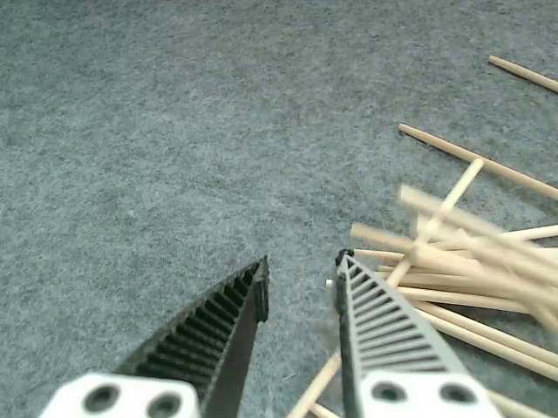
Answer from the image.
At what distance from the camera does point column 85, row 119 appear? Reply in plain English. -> The camera is 11 inches from point column 85, row 119.
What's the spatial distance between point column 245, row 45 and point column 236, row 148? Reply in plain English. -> Straight line: 4 inches.
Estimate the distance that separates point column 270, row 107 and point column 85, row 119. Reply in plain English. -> Around 5 inches, point to point.
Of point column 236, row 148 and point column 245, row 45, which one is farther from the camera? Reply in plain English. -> Point column 245, row 45, I'd say.
